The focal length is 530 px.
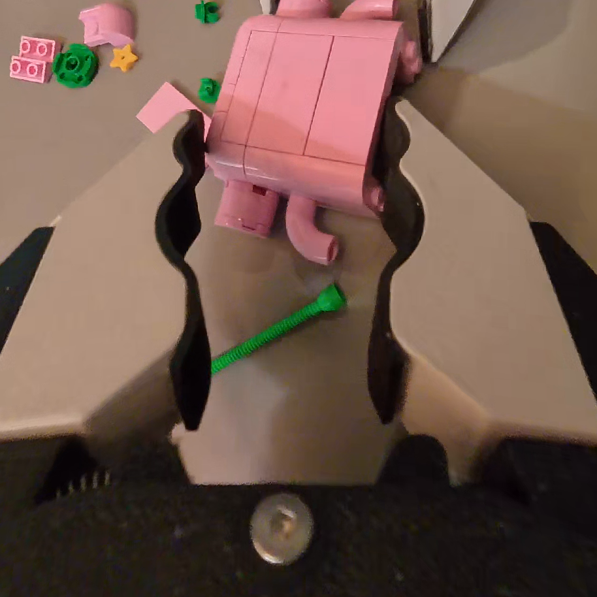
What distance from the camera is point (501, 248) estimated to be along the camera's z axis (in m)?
0.090

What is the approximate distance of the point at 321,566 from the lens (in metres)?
0.055

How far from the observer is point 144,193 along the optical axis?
99 mm

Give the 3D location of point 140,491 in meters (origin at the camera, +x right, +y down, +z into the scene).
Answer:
(-0.016, 0.018, 0.059)

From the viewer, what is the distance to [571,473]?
66mm

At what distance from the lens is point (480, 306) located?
81mm

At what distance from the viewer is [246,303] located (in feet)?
0.519

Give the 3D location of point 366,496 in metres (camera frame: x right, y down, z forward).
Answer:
(0.007, 0.018, 0.059)

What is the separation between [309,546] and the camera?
58 millimetres

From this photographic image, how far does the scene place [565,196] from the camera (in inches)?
5.39

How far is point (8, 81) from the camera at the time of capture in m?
0.183

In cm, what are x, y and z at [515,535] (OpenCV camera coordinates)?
(2.0, 2.1, 5.7)
